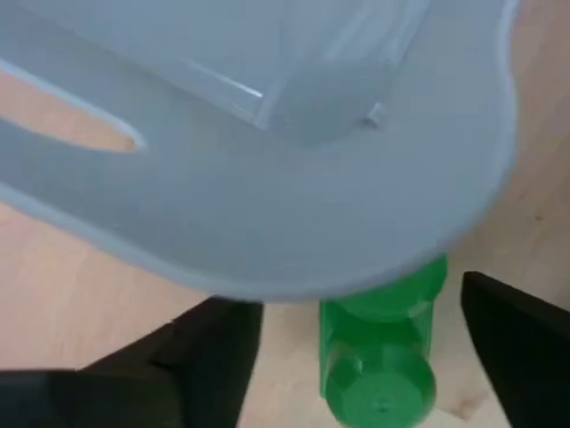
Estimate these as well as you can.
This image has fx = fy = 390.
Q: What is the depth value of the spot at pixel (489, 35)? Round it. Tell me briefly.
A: The camera is separated from the spot at pixel (489, 35) by 9 cm.
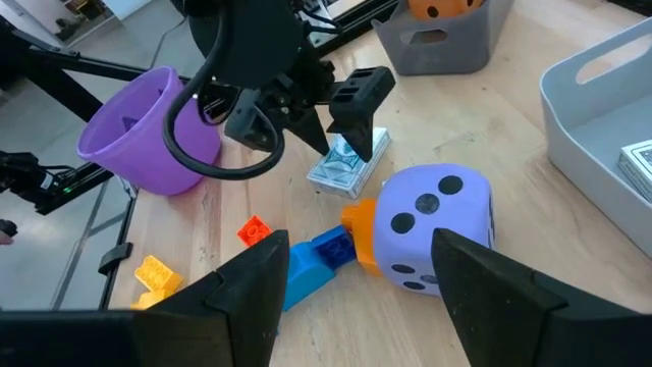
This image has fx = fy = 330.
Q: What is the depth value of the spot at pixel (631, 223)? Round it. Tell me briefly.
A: The camera is separated from the spot at pixel (631, 223) by 22 cm.
